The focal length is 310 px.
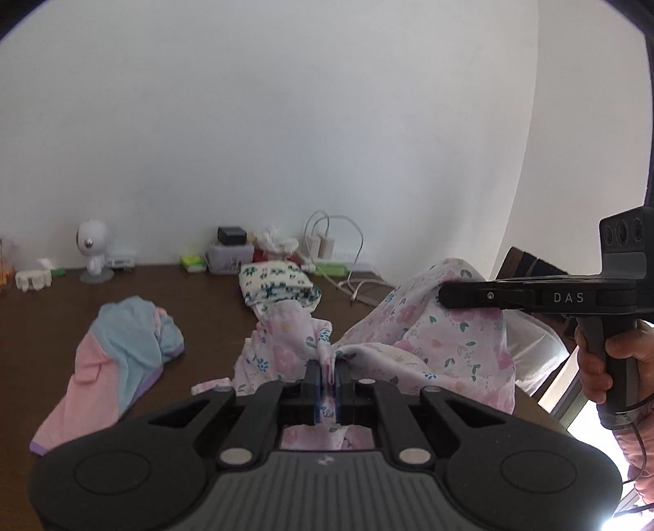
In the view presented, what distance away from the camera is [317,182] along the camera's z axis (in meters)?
0.741

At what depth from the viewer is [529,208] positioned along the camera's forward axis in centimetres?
107.0

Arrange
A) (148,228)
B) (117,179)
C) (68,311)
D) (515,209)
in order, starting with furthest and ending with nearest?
(515,209) → (148,228) → (117,179) → (68,311)

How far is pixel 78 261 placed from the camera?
558mm

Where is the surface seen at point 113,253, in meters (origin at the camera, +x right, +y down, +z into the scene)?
(-0.517, -0.101, 0.600)

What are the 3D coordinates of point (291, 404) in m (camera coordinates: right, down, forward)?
(-0.011, 0.035, 0.094)

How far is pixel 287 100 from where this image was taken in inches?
23.92

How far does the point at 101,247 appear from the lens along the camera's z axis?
0.505 m

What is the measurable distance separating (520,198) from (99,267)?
1511mm

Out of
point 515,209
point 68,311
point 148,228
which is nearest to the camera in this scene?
point 68,311

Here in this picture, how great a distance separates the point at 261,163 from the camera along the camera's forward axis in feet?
2.174

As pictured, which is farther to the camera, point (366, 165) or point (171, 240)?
point (366, 165)

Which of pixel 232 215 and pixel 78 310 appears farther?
pixel 232 215

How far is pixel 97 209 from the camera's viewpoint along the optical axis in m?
0.538

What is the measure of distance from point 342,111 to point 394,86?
0.594 ft

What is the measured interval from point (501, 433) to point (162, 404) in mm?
376

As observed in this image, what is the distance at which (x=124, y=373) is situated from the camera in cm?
32.6

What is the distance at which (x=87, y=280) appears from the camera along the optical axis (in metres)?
0.513

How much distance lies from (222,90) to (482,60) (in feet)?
2.863

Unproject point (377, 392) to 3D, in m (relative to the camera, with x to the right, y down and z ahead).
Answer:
(0.017, 0.032, 0.097)

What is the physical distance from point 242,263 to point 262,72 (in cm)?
46.0

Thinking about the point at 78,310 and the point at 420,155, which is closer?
the point at 78,310

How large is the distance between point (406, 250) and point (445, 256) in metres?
0.200
